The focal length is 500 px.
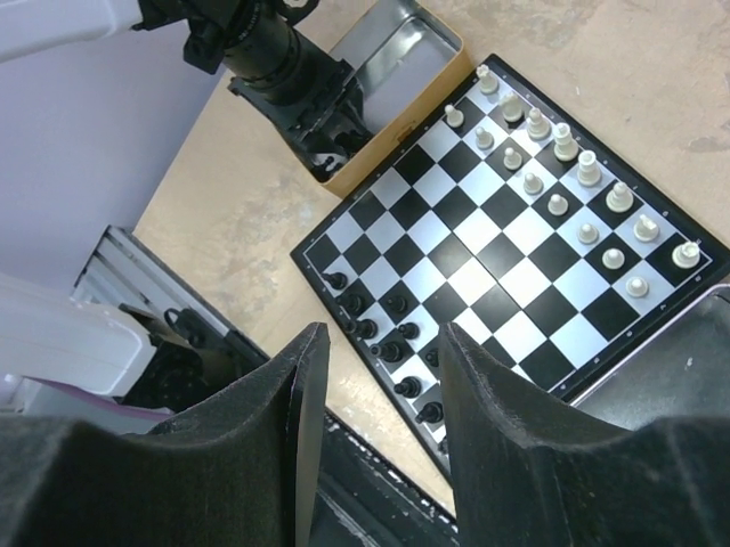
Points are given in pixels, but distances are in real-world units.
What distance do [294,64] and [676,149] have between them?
31.8cm

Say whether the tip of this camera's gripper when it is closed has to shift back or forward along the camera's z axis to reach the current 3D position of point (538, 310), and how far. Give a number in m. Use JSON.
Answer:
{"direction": "forward", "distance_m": 0.252}

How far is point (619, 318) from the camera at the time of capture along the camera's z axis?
373 millimetres

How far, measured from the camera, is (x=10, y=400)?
694 mm

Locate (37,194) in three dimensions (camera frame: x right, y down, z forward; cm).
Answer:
(-38.6, -9.3, 59.8)

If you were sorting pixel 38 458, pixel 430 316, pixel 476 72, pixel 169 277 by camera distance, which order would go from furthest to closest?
1. pixel 169 277
2. pixel 476 72
3. pixel 430 316
4. pixel 38 458

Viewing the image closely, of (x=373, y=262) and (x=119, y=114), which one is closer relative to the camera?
(x=373, y=262)

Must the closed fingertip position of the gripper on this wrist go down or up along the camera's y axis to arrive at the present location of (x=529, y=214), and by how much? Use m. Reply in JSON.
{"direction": "up", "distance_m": 0.068}

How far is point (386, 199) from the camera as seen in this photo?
487mm

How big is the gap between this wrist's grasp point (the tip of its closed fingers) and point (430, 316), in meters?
0.299

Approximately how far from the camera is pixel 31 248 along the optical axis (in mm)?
626

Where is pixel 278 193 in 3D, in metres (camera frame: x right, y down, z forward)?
(-0.097, -0.091, 0.570)

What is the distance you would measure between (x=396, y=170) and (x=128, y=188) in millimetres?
397

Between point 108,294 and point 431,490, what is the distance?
0.484 m

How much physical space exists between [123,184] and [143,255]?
0.344 ft

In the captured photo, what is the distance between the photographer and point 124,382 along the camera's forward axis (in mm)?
396

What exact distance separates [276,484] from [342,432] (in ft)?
1.352

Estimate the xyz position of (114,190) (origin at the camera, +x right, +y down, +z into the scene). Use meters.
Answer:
(-0.329, -0.109, 0.667)

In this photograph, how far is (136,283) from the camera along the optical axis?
0.642m

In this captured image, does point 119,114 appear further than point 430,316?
Yes

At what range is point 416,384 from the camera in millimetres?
431

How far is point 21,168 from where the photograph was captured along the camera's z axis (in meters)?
0.572

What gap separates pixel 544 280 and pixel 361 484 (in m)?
0.248

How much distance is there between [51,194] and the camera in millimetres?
611

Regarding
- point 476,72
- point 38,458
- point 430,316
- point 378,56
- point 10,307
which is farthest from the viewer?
point 378,56

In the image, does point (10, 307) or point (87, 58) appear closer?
point (10, 307)

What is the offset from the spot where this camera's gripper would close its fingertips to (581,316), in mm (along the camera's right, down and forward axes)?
(167, 16, 236)
